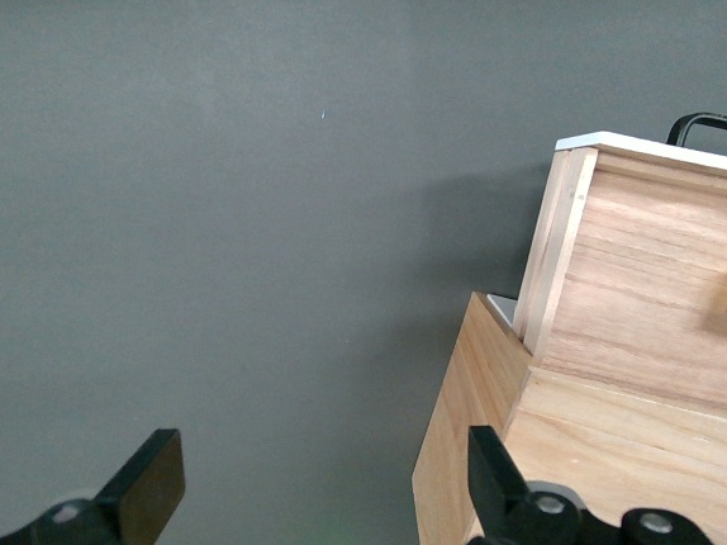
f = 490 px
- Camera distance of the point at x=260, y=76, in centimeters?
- Around 50.5 centimeters
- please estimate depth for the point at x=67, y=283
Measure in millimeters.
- Around 564 millimeters
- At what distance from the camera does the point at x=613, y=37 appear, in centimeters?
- Around 49.2 centimeters
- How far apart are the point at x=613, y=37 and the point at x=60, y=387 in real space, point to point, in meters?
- Around 0.739 meters
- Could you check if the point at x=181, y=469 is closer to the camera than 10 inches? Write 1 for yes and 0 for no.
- 1
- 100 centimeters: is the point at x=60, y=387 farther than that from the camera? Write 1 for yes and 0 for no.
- 0
